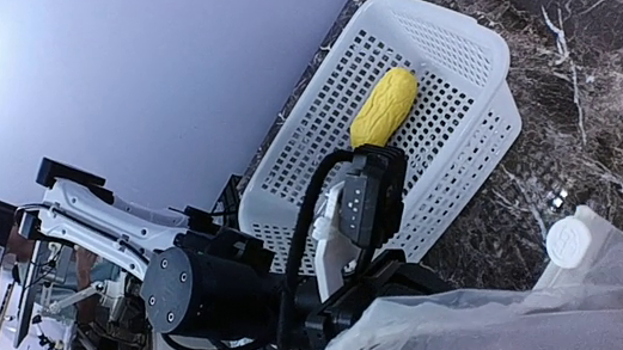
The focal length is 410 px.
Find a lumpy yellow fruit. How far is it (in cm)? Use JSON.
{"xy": [386, 108], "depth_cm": 45.1}
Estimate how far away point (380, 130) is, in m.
0.460
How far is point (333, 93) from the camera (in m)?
0.501
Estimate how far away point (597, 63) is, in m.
0.274
